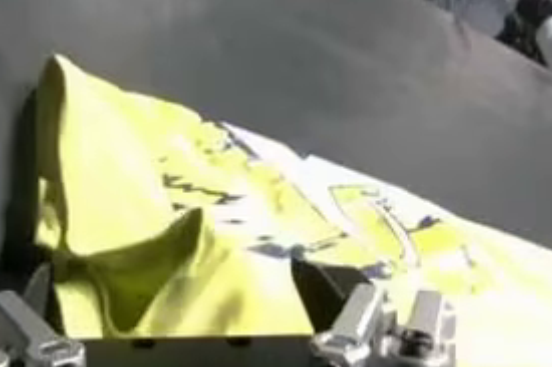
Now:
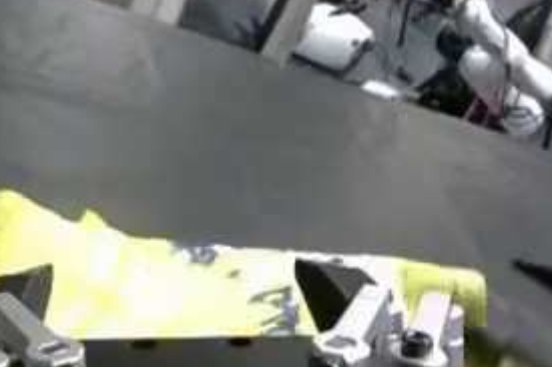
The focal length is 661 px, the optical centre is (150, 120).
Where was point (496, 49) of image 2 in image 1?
out of view
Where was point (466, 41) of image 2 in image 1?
[550, 7]
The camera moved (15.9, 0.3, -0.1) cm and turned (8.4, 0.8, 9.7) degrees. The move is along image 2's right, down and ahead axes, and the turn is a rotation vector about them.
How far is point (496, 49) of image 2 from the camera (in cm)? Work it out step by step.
Match in image 1: out of view, so can't triangulate
Depth by eye: about 175.6 cm
